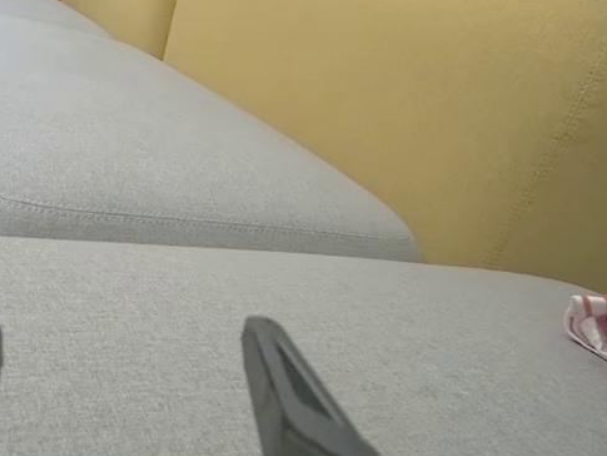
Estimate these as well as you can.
Find the depth of the point at (556, 77). -> 76.1 cm
Tell me how far into the scene the point at (413, 54) sits, measured from the camera. -> 90.9 cm
How much farther off is the point at (538, 110) than the point at (118, 447)? -> 56.9 cm
As seen in the photo, which lies farther from the camera: the point at (178, 93) or the point at (219, 283)? -> The point at (178, 93)
